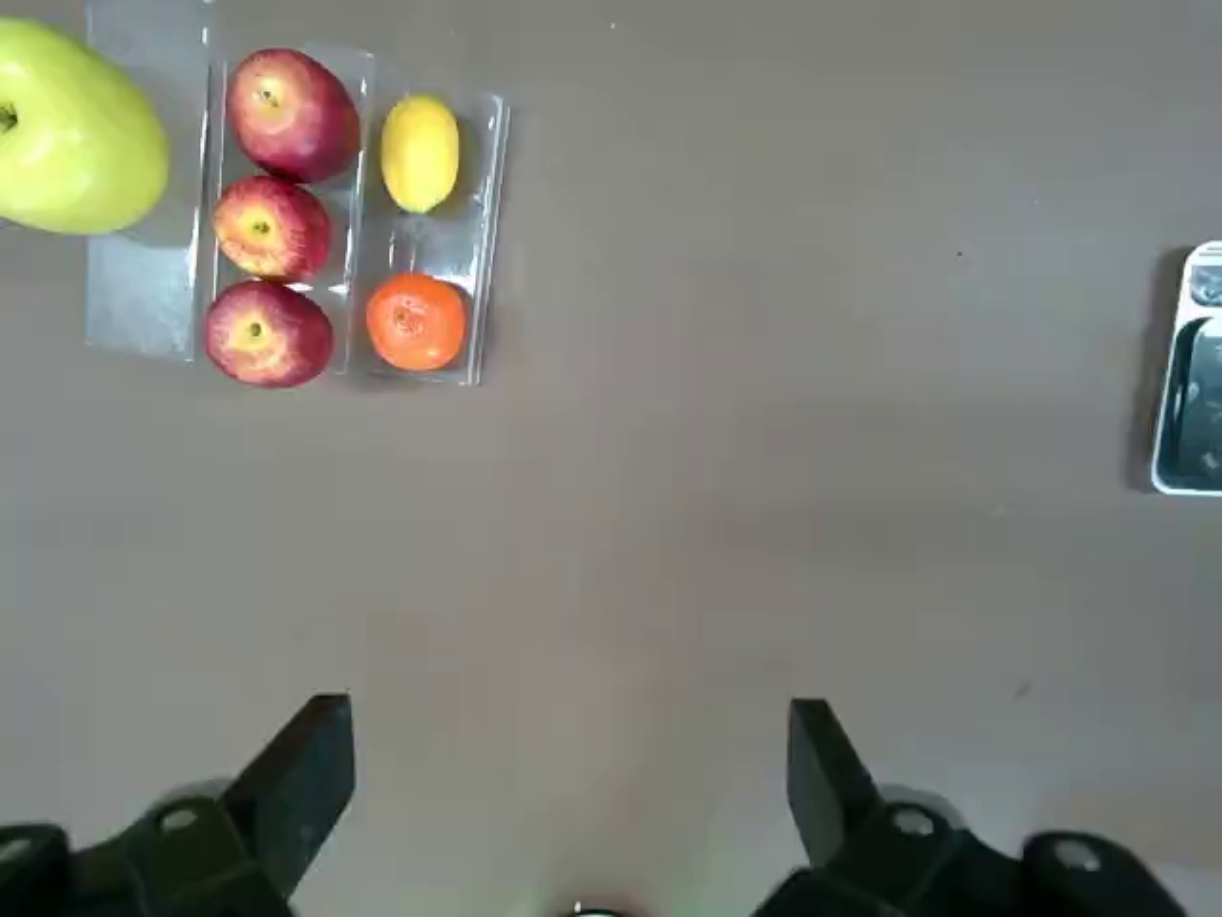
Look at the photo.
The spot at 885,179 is 0.000 metres above the table.
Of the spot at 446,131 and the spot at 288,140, the spot at 446,131 is lower.
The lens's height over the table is 0.641 metres.
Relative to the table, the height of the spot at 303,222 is 0.096 metres.
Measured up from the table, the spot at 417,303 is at 0.077 metres.
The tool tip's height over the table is 0.497 metres.
